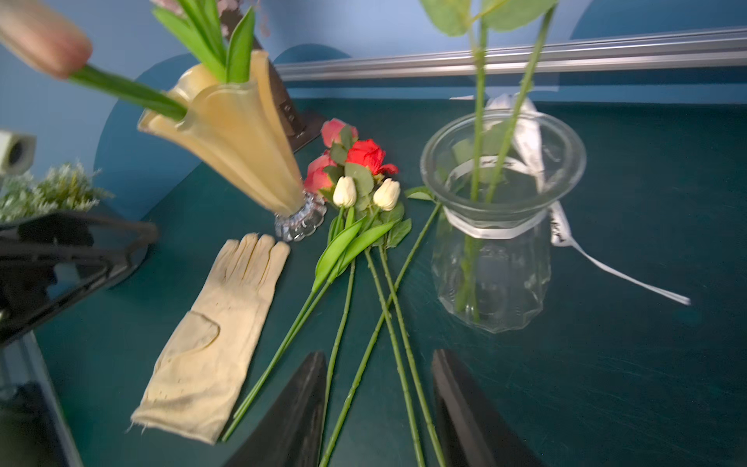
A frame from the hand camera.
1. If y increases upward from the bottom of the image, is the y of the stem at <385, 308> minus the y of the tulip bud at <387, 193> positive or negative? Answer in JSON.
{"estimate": "negative"}
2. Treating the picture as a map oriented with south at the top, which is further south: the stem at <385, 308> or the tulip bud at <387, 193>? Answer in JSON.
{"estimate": "the tulip bud"}
